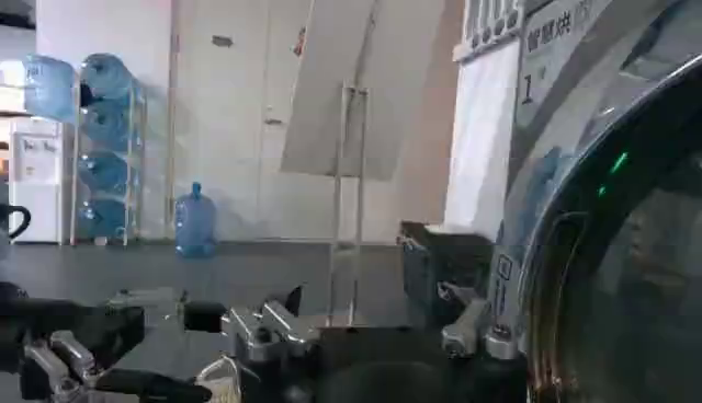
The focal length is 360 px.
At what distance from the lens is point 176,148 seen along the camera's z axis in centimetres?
289.7

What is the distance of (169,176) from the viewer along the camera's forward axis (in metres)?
2.912

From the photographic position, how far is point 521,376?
11.9cm

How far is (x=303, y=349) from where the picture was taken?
0.130 metres

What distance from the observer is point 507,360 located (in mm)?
124

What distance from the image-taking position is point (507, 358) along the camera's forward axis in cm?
12.5
